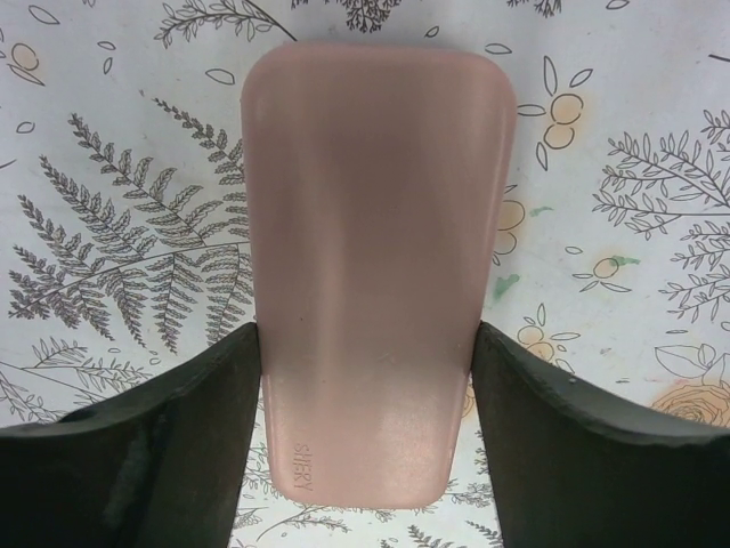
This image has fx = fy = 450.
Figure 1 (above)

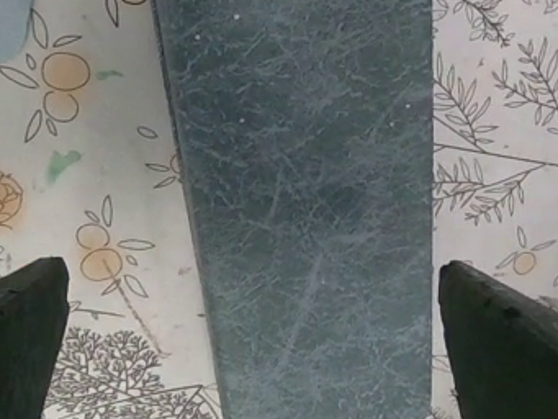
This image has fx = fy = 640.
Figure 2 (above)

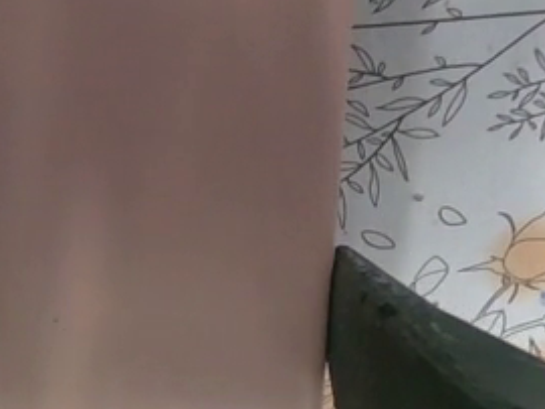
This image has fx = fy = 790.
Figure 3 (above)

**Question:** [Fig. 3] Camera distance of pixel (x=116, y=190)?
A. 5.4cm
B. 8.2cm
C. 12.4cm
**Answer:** C. 12.4cm

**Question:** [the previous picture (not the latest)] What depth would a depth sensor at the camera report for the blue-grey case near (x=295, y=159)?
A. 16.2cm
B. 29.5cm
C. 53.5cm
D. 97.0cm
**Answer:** A. 16.2cm

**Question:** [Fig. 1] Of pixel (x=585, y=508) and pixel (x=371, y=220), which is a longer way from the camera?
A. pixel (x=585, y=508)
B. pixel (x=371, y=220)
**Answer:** B. pixel (x=371, y=220)

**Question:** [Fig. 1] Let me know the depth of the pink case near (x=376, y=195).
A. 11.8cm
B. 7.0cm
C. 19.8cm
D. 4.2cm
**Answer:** A. 11.8cm

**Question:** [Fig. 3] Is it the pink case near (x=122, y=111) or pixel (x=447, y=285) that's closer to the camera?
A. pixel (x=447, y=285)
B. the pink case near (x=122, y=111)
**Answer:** B. the pink case near (x=122, y=111)

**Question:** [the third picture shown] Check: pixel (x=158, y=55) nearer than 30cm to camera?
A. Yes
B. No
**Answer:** A. Yes

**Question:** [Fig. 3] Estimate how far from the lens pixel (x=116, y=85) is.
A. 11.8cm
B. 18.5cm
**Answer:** A. 11.8cm

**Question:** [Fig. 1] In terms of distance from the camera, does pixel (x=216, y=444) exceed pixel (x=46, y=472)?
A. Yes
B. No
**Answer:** A. Yes

